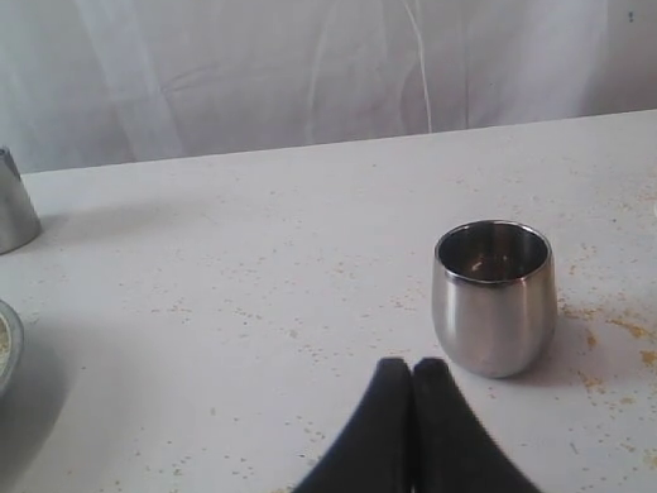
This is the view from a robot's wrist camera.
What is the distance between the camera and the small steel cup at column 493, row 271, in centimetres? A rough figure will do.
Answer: 39 centimetres
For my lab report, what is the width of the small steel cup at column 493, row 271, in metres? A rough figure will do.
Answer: 0.07 metres
